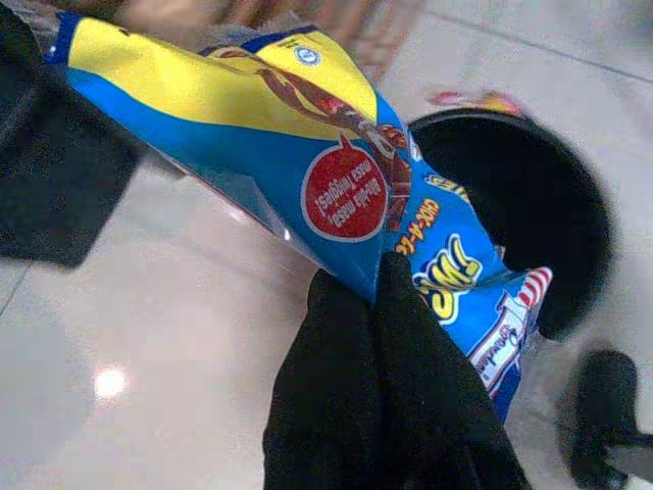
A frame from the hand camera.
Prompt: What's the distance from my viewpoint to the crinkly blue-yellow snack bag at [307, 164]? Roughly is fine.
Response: about 8cm

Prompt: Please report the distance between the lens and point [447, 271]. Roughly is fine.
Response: about 13cm

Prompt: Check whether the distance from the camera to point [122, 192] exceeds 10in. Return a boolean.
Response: true

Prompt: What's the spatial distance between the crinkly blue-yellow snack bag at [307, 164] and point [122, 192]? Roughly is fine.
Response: about 76cm

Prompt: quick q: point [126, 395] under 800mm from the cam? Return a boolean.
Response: true

